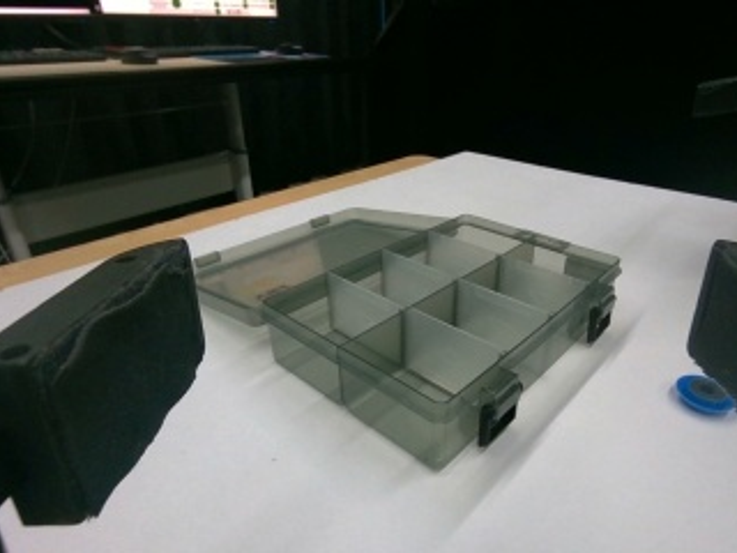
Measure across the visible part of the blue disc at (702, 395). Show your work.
Physical span ≈ 2.6 cm
Edge pixels: (683, 376), (720, 413)
Span in pixels = √((720 - 683)² + (413 - 376)²) = 52 px
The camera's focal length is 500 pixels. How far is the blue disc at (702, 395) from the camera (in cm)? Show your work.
Depth = focal length · physical span / span in pixels = 500 · 2.6 / 52 = 25.0 cm
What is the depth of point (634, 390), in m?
0.28
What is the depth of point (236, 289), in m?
0.36
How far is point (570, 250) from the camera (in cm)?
35.2
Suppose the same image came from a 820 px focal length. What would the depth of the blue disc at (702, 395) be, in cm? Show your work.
Depth = focal length · physical span / span in pixels = 820 · 2.6 / 52 = 41.0 cm
